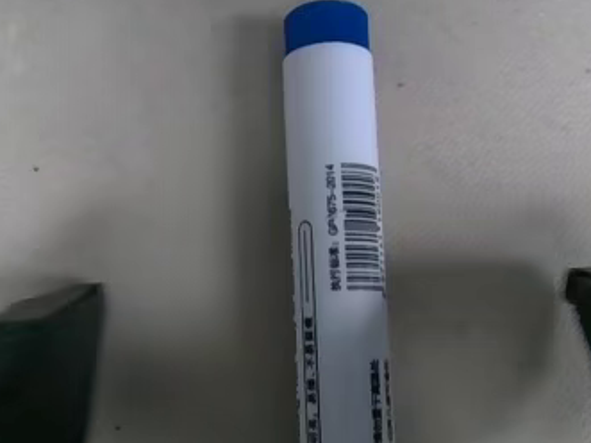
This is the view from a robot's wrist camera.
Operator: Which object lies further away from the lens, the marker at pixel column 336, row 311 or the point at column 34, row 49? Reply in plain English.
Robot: I think the point at column 34, row 49.
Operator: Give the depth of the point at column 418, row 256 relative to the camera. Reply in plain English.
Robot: Its depth is about 11.2cm.
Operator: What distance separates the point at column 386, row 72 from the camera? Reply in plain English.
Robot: Approximately 12.1cm.
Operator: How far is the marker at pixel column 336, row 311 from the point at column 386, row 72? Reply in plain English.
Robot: They're about 4.5cm apart.
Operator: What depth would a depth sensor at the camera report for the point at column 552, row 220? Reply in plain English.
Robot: That's 11.5cm.
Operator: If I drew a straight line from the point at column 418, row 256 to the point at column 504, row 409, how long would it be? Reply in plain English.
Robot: About 2.6cm.
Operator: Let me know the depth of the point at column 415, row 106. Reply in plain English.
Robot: Somewhere near 11.9cm.
